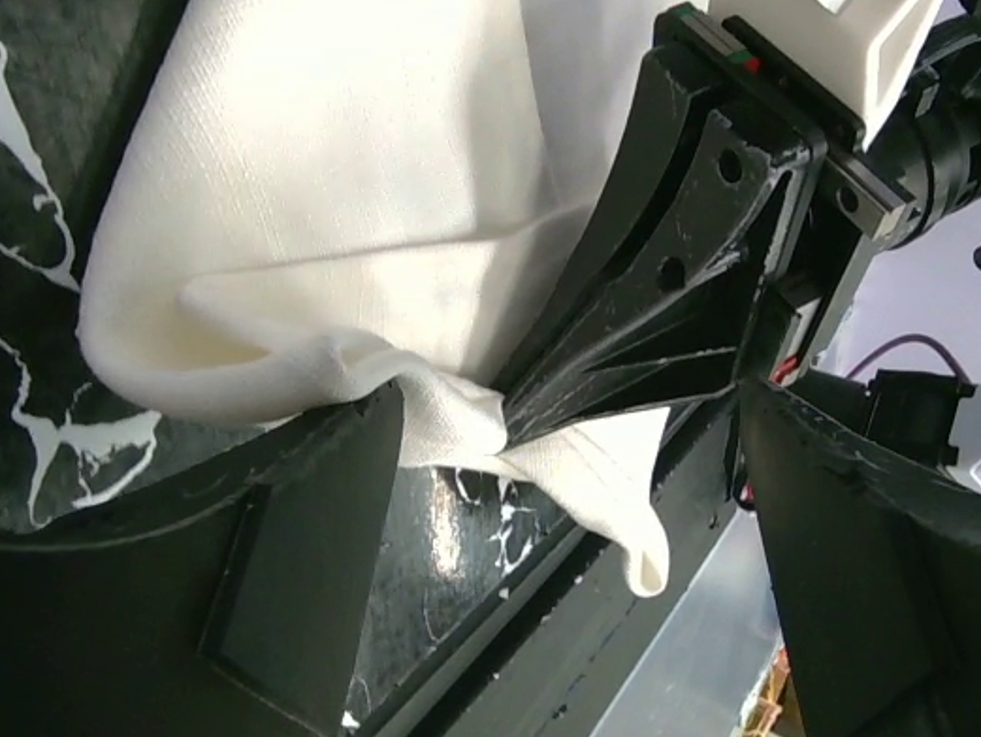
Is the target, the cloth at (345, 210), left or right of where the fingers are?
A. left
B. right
A. left

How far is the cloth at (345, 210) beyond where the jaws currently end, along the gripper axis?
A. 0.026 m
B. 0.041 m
B. 0.041 m

